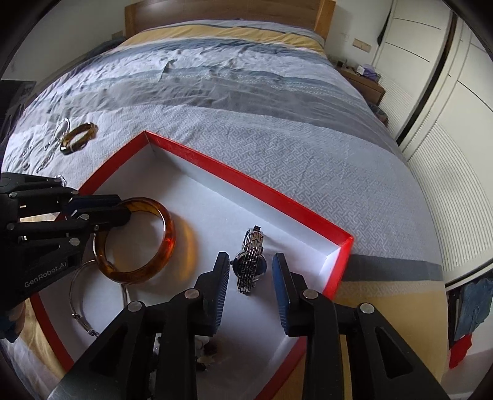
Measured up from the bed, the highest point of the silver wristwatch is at 1.7 centimetres.
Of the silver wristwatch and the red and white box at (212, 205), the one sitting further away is the red and white box.
